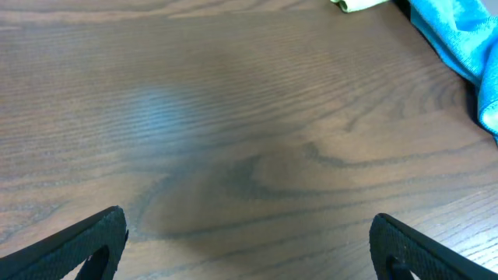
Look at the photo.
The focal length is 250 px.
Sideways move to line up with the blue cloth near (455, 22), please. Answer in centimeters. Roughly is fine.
27 centimeters right.

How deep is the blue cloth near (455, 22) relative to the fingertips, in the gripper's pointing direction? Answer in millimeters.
Roughly 292 millimeters.

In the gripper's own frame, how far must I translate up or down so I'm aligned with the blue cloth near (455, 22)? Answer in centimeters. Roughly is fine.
7 centimeters up.

